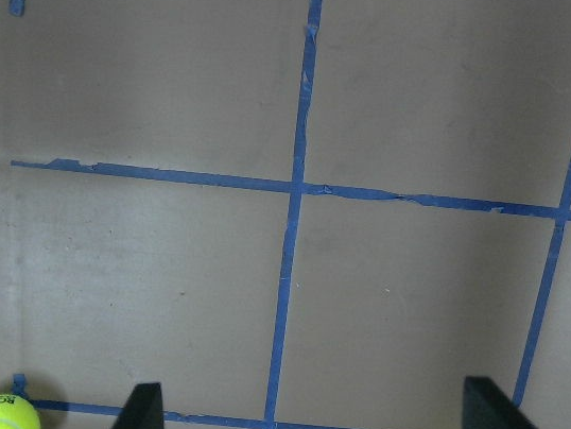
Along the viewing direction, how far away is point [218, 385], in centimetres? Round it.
48 centimetres.
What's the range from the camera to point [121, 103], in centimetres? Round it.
41 centimetres.
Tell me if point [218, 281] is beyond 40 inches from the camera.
No.
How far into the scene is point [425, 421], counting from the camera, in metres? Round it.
0.49 metres.
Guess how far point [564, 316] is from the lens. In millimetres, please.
465 millimetres.
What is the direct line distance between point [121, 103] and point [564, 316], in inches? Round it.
18 inches.
